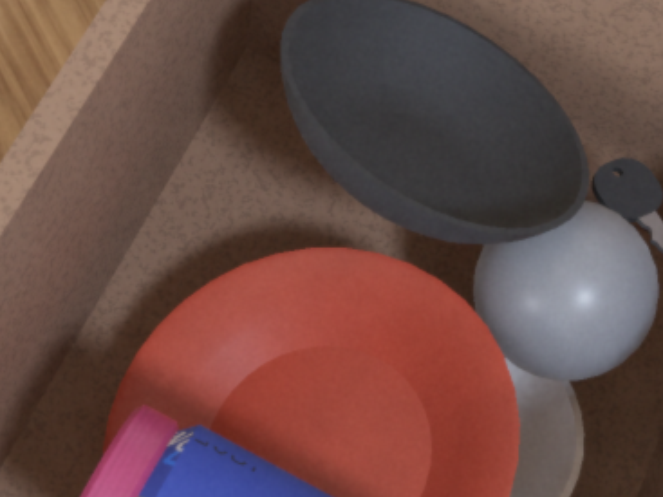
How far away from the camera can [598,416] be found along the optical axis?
64.1 cm

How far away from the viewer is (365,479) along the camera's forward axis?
1.842ft

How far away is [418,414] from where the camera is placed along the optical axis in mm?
569

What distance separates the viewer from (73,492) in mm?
601

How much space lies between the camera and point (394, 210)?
1.676 feet

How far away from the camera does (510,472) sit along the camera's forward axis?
53.3cm

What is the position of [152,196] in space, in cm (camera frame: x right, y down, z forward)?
(-7.5, -2.2, 64.6)

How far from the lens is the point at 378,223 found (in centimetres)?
66.7

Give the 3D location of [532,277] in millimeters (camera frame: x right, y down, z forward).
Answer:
(72, 10, 549)

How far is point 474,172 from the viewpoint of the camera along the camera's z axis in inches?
23.00

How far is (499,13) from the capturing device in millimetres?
596
